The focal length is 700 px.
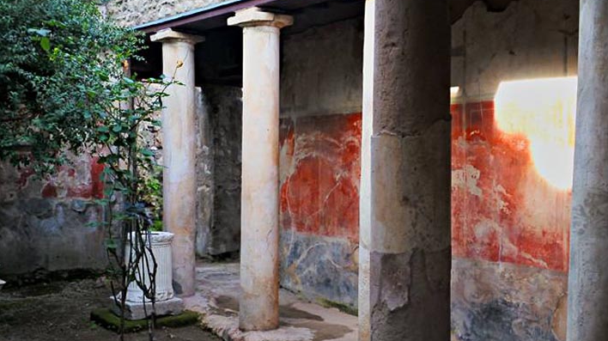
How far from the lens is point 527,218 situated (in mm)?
6219

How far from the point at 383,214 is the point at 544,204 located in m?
3.97

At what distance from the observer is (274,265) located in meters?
7.27

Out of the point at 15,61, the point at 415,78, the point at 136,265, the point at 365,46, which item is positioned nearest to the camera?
the point at 415,78

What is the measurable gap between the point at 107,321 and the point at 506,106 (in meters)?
4.89

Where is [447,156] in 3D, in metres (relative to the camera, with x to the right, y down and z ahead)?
(0.54, -0.05, 2.59)

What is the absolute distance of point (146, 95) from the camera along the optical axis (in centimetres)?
488

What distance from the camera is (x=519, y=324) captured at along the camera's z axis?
20.5 feet

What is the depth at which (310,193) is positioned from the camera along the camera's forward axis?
886cm

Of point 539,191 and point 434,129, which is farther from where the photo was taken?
point 539,191

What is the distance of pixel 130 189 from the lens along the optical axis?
434cm

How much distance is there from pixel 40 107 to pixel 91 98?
9.76ft

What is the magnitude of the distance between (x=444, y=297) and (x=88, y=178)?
29.8 feet

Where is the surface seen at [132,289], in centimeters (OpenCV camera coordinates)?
(-201, 140, 817)

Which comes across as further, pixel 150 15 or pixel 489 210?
pixel 150 15

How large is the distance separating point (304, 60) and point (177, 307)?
347cm

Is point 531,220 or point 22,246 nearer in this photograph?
point 531,220

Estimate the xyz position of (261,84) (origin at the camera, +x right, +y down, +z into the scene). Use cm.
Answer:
(-43, -87, 713)

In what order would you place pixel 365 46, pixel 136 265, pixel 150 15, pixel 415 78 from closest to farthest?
pixel 415 78 → pixel 136 265 → pixel 365 46 → pixel 150 15

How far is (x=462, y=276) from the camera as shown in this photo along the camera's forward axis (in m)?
6.78

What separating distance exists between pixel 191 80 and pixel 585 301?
5.88m

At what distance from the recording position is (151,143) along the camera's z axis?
501 inches

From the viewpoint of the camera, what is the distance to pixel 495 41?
21.4 feet
